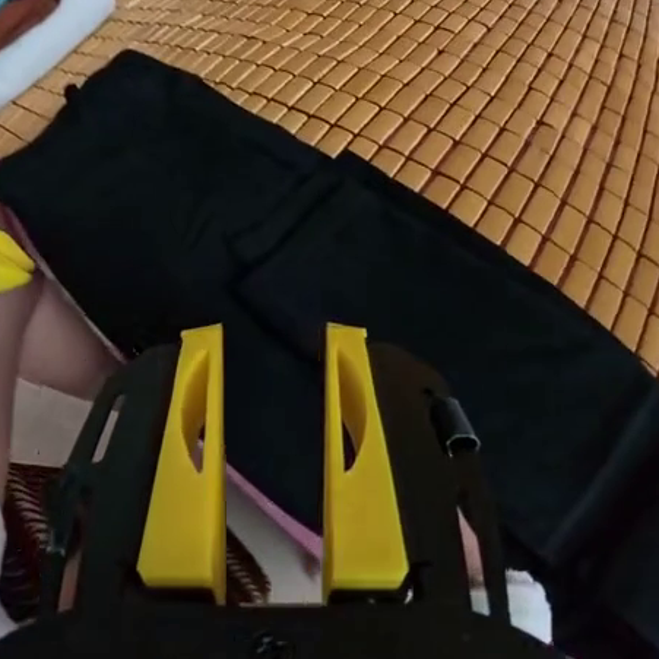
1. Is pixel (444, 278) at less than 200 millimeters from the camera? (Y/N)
N
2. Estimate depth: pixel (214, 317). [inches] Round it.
11
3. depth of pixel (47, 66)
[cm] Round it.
48
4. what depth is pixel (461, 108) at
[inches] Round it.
14
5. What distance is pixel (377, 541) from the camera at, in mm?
64
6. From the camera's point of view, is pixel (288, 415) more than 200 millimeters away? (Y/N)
Y
